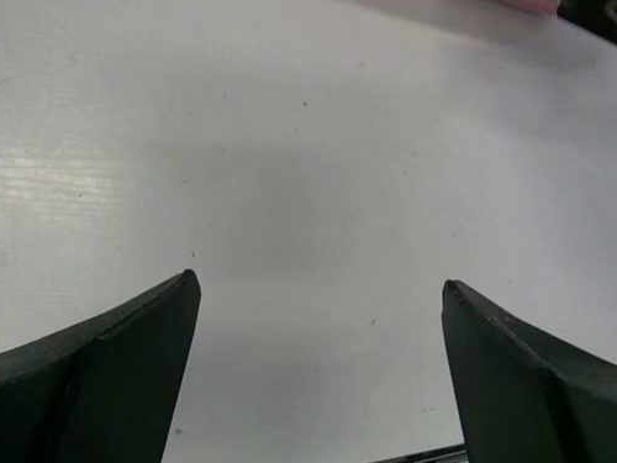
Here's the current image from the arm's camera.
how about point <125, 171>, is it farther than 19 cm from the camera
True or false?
True
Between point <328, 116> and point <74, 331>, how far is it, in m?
Close to 0.312 m.
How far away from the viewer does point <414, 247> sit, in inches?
The camera is 16.0 in from point <414, 247>.
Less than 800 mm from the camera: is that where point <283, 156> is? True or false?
True
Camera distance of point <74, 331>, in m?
0.100 m, roughly.
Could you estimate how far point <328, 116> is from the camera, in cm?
Maybe 38.5 cm.
